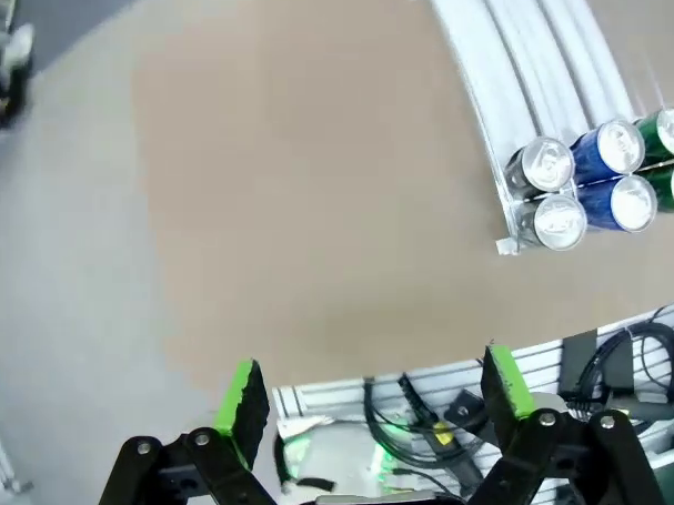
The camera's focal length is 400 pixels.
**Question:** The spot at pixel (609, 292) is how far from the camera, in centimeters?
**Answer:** Around 43.2 cm.

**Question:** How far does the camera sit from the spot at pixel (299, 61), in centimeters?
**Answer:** Around 51.0 cm.

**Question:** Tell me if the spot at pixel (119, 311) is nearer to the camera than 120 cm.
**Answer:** Nope.

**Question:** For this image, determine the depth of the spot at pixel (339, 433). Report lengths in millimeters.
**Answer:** Around 656 mm.

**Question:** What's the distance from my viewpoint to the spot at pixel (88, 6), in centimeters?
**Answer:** Around 163.9 cm.

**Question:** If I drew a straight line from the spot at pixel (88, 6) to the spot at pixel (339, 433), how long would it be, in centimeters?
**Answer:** Around 241.2 cm.

